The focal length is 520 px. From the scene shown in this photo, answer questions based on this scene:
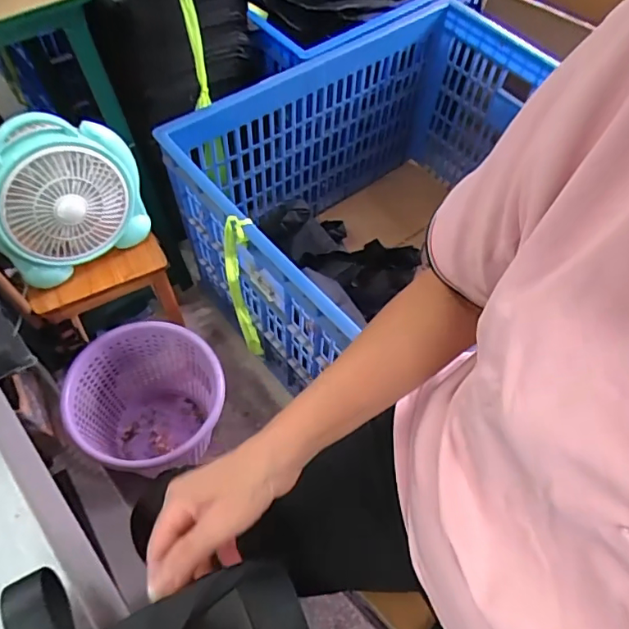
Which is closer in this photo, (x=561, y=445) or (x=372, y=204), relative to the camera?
(x=561, y=445)

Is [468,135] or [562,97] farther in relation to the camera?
[468,135]

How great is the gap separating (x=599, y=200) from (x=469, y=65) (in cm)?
119.5

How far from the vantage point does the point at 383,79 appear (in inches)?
49.37

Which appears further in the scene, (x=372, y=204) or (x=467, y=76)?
(x=372, y=204)

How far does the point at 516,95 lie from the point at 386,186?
399 mm

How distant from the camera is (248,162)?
115.7 cm

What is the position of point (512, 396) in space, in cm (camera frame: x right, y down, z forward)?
(10.2, 4.2, 26.7)

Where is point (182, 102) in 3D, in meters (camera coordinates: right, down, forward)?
(-0.272, -0.436, 1.075)

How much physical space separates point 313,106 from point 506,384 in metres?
1.02

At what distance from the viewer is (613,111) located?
20.9 centimetres

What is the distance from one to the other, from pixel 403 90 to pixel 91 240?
2.954ft

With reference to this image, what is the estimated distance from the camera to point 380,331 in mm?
409

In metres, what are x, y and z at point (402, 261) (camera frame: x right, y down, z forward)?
(0.230, -0.139, 1.369)

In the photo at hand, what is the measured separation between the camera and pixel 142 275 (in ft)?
2.84

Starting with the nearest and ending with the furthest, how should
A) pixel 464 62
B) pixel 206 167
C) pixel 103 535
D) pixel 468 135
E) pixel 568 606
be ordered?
pixel 568 606
pixel 103 535
pixel 206 167
pixel 464 62
pixel 468 135

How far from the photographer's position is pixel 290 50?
3.716ft

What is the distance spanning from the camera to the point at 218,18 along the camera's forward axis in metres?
1.04

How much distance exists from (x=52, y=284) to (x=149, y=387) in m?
0.42

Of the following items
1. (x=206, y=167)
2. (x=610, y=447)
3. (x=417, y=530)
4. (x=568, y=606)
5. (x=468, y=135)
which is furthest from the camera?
(x=468, y=135)

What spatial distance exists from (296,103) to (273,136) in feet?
0.27

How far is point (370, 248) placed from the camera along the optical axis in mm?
1353

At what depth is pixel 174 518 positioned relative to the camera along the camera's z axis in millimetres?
373
